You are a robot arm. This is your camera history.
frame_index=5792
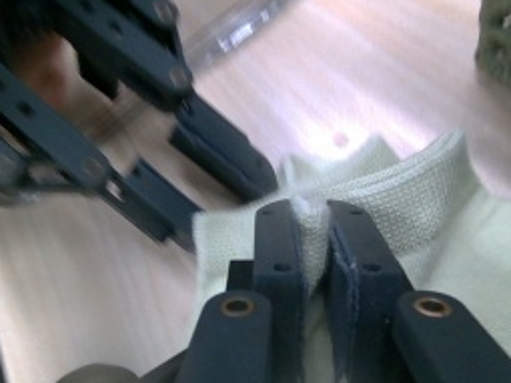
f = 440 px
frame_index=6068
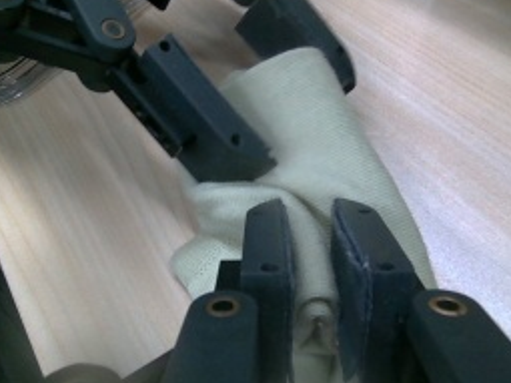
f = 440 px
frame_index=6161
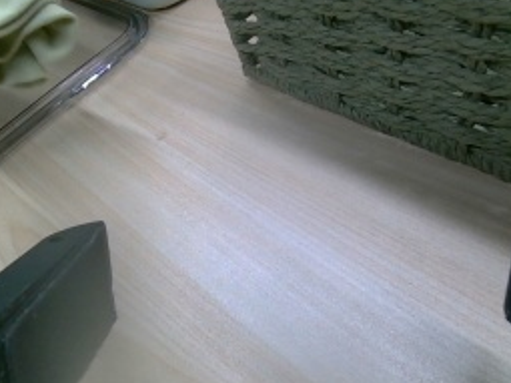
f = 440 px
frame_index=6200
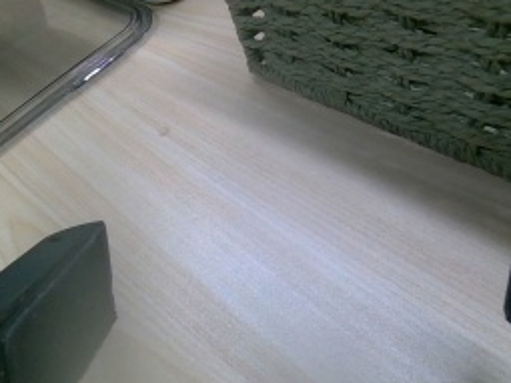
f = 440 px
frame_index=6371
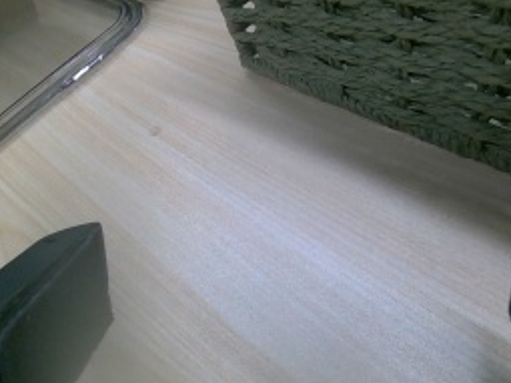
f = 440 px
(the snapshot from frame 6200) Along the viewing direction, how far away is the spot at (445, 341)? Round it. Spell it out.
twelve centimetres
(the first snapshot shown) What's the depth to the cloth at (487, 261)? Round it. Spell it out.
ten centimetres
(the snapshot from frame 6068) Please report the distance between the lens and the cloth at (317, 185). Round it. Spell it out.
ten centimetres
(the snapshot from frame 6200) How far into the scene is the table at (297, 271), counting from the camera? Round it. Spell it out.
fifteen centimetres
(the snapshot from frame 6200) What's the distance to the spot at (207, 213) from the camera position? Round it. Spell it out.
seventeen centimetres
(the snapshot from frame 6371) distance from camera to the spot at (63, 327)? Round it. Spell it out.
seven centimetres
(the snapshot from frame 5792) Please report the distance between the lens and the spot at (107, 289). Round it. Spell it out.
sixteen centimetres
